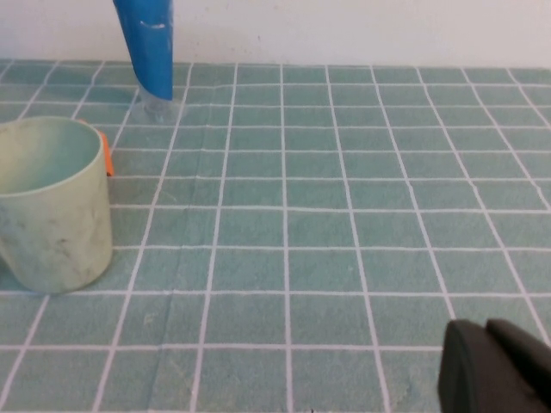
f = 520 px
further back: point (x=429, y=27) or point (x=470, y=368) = point (x=429, y=27)
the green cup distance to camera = 26.3 cm
